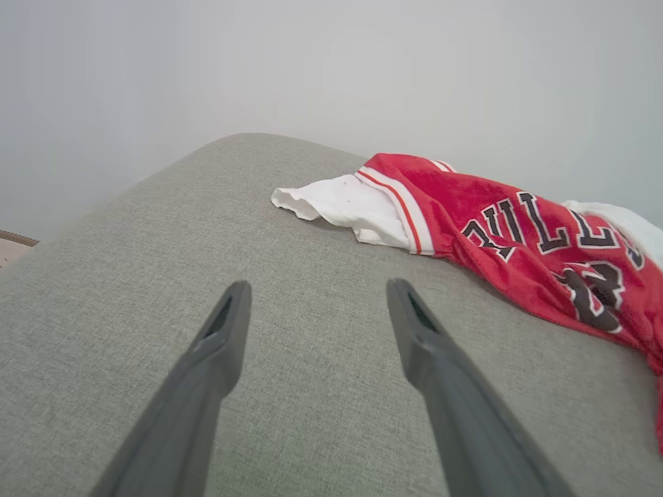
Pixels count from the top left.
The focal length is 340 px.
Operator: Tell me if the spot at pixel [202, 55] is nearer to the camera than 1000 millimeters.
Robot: Yes.
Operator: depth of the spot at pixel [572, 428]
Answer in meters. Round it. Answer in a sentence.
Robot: The spot at pixel [572, 428] has a depth from the camera of 0.21 meters.
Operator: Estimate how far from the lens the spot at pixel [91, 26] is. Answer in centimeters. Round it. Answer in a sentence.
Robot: Measured from the camera, the spot at pixel [91, 26] is 58 centimeters away.
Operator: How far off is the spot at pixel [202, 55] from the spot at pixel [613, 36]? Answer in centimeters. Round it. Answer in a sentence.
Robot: The Euclidean distance from the spot at pixel [613, 36] to the spot at pixel [202, 55] measures 65 centimeters.
